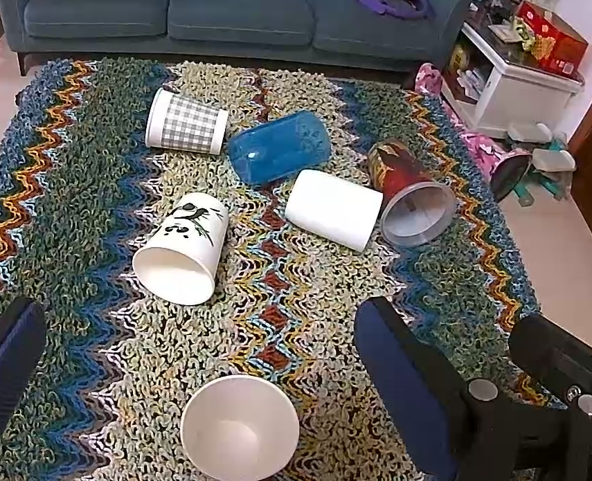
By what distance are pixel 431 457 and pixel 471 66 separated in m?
2.15

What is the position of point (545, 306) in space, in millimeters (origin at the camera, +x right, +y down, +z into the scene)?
(905, 258, 1329)

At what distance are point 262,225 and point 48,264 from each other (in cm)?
21.5

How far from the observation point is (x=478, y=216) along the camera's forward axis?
53.0 cm

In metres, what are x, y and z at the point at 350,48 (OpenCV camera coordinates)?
(0.235, -0.723, 1.521)

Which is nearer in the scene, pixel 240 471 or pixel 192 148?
pixel 240 471

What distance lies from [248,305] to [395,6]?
5.233ft

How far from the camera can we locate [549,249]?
150.8 centimetres

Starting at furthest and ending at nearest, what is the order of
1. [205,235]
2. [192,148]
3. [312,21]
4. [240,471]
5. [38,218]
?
[312,21]
[192,148]
[38,218]
[205,235]
[240,471]

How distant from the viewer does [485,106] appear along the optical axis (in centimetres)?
163.7

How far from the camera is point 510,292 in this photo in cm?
46.4

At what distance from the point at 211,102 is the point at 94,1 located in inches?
45.54

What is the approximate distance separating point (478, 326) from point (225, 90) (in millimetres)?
444

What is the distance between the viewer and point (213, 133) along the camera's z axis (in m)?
0.44

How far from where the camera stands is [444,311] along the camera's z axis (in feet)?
1.40

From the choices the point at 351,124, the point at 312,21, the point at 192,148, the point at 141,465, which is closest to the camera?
the point at 141,465

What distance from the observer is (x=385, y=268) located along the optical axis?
44.2 centimetres

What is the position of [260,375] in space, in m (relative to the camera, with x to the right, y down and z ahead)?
(-0.025, 0.112, 0.343)

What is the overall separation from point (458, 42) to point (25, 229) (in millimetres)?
2085

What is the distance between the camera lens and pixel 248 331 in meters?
0.37

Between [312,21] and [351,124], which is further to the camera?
[312,21]

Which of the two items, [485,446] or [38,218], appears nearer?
[485,446]

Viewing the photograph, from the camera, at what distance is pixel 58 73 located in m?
0.52
